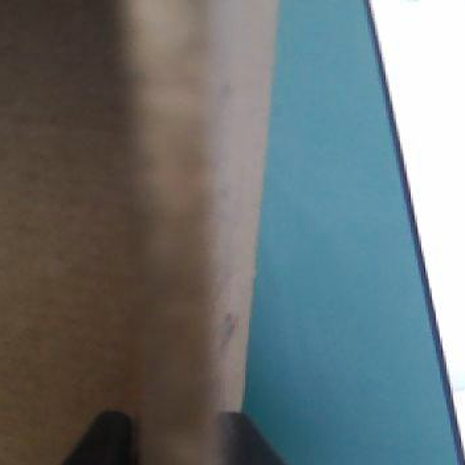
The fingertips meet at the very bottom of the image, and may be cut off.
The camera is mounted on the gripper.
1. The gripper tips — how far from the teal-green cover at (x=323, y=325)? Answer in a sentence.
The teal-green cover at (x=323, y=325) sits 11.7 cm from the gripper's fingertips.
